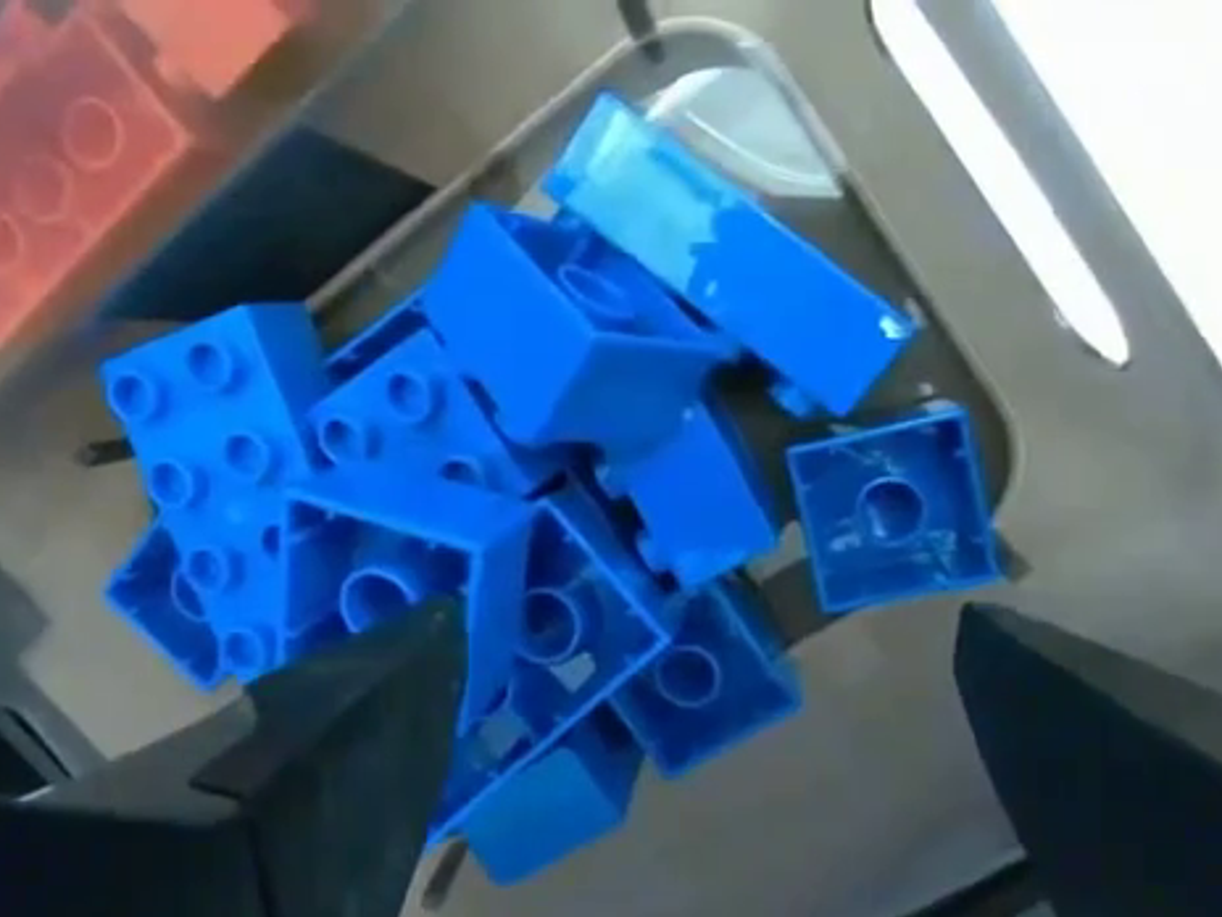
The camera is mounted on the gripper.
3D distance between the blue block at pixel 891,499 and the blue brick at pixel 693,486	4 cm
depth of the blue block at pixel 891,499	15 cm
range to the blue brick at pixel 693,486	15 cm
the blue block at pixel 891,499 width	3 cm
